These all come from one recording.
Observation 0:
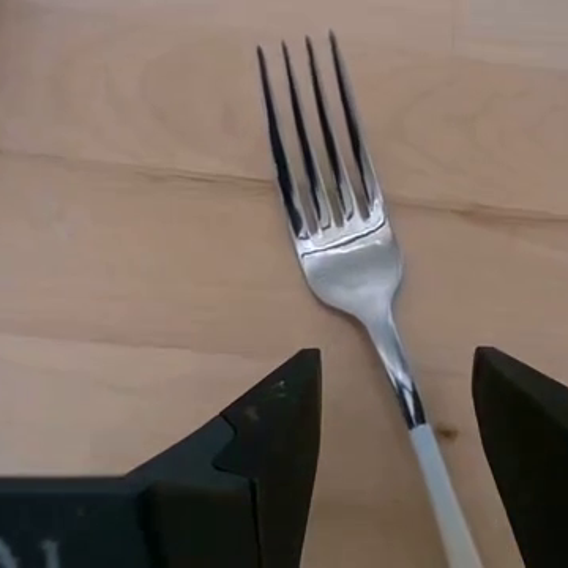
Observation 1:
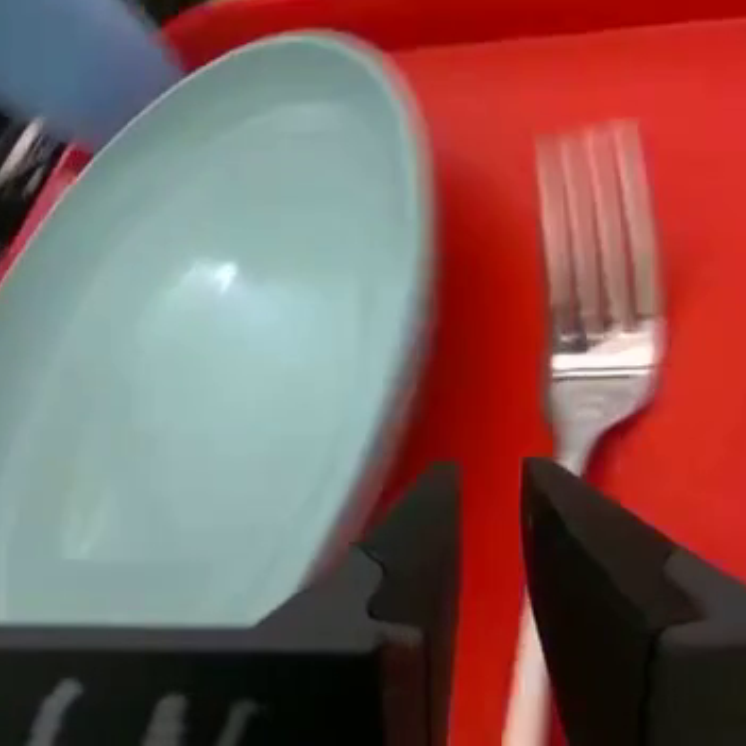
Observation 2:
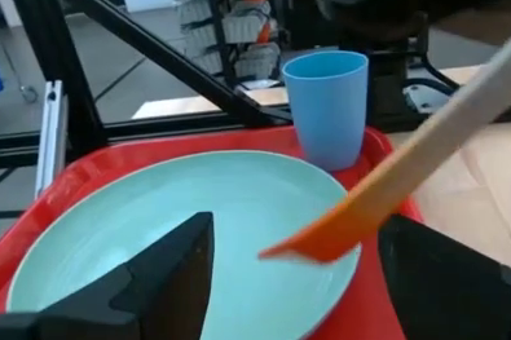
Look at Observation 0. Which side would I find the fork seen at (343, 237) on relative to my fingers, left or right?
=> left
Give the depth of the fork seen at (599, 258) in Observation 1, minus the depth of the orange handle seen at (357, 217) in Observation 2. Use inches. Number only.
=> 3.4
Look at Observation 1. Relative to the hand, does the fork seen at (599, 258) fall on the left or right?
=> right
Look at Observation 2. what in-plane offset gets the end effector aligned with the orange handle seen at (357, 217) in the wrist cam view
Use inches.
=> 0.3 to the right, 0.8 up
